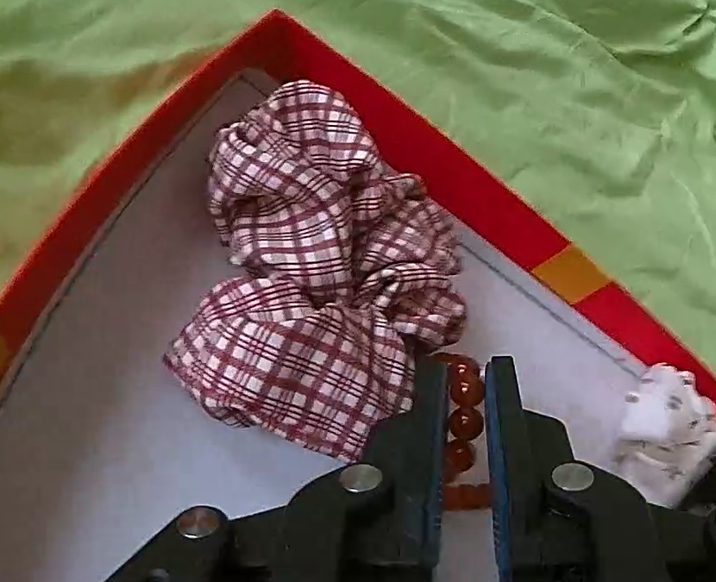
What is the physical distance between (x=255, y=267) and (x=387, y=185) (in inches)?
1.56

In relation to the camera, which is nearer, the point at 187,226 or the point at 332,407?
the point at 332,407

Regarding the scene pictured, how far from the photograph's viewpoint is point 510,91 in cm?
24.1

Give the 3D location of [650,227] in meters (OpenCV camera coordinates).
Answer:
(0.168, -0.035, 0.272)

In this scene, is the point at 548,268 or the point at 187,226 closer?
the point at 187,226

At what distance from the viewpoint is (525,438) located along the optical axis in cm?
8.9

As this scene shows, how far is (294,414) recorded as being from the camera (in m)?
0.106

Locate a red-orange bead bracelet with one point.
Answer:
(459, 426)

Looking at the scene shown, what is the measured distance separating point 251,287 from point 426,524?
0.062 meters

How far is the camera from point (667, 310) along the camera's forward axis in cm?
25.3

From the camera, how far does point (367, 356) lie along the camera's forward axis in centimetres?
11.2

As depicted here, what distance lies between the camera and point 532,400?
175 millimetres

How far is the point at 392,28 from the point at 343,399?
0.164 meters

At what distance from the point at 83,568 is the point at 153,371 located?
50 millimetres

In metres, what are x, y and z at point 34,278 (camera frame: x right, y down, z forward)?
(-0.066, 0.000, 0.093)

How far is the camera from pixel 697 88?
37.7 cm

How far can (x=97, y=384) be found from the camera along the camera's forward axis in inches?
4.28

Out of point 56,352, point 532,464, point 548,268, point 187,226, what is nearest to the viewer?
point 532,464
